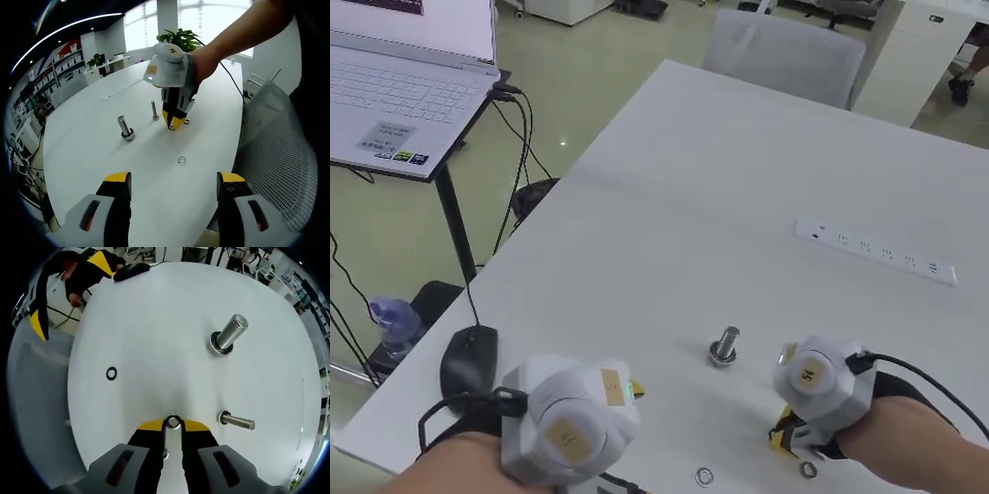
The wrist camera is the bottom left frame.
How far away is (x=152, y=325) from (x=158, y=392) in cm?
10.0

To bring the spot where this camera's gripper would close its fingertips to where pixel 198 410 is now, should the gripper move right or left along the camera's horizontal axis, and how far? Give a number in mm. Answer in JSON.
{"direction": "right", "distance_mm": 32}

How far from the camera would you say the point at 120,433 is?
0.391ft

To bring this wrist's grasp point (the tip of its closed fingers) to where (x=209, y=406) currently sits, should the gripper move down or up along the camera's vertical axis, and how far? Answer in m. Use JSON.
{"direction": "up", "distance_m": 0.019}

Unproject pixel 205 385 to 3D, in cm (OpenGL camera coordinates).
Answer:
(4.6, -1.6, -13.4)

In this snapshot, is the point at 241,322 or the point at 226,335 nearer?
the point at 241,322

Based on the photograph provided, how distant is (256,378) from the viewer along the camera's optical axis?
0.135 m

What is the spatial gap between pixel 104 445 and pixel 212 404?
0.536 feet

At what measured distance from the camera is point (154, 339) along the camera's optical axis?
15.0 centimetres

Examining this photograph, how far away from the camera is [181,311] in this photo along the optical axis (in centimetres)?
16.3

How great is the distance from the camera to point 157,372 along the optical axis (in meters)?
0.139

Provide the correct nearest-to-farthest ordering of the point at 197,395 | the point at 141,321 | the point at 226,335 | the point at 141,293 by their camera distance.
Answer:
the point at 226,335 < the point at 197,395 < the point at 141,321 < the point at 141,293

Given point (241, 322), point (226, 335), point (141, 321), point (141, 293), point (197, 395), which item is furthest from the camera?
point (141, 293)

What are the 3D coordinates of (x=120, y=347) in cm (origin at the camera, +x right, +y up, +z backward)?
(-7.1, 3.7, -14.8)

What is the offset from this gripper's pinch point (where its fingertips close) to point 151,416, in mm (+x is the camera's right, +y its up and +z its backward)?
(-25, 8, 0)

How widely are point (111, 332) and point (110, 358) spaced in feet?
0.159

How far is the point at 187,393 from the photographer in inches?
5.19

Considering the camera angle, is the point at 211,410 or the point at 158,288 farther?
the point at 158,288

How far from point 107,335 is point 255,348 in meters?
0.258

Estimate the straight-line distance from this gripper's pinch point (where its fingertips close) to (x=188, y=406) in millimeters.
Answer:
29

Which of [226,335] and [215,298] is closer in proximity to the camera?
[226,335]

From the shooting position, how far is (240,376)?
136 millimetres

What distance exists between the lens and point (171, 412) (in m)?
0.126

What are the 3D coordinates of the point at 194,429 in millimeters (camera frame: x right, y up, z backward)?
(21, -48, -82)

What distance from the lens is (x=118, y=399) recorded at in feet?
0.428

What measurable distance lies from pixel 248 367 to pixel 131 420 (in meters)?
0.186

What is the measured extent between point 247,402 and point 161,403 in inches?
4.91
